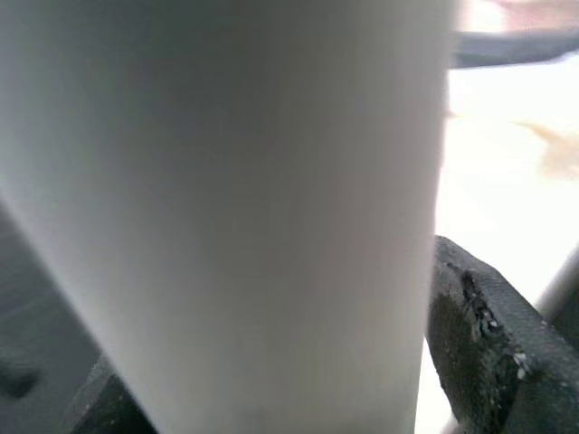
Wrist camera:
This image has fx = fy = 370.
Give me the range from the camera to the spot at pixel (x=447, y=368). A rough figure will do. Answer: 0.07 m.
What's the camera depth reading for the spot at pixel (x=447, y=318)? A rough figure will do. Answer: 0.07 m.
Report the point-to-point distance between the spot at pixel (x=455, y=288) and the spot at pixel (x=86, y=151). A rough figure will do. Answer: 0.06 m.
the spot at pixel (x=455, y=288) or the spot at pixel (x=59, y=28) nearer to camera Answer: The spot at pixel (x=59, y=28).
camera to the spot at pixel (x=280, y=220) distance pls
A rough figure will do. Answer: 0.05 m.
